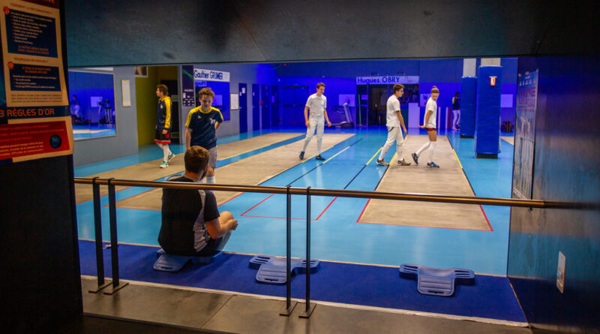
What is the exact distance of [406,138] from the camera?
18281 mm

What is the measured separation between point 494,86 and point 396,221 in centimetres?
743

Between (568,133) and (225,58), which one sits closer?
(568,133)

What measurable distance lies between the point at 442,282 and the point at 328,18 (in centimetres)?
236

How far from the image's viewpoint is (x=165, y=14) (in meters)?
3.82

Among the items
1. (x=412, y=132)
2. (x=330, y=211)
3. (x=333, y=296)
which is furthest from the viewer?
(x=412, y=132)

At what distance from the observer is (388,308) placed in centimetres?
346

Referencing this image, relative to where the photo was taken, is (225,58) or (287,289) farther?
(225,58)

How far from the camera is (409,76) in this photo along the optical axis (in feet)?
79.0

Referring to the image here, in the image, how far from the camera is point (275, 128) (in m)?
23.5

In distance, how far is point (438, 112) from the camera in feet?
77.6

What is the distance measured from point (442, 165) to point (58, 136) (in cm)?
915

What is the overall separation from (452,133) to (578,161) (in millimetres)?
19027

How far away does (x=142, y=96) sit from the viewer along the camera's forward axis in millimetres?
15914

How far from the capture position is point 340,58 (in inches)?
157

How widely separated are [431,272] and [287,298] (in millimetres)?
1461

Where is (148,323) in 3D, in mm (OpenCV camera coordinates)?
(-1029, 1067, 3191)

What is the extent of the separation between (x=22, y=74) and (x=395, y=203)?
5.55 m

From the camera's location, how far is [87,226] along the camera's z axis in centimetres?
590

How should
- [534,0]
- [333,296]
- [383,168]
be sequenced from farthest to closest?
[383,168] → [333,296] → [534,0]

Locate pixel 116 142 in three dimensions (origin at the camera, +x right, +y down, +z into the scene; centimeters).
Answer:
(-488, -66, 1248)

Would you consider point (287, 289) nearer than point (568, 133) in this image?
No

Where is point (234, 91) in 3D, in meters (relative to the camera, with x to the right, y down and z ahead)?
(-2.79, -3.19, 19.92)
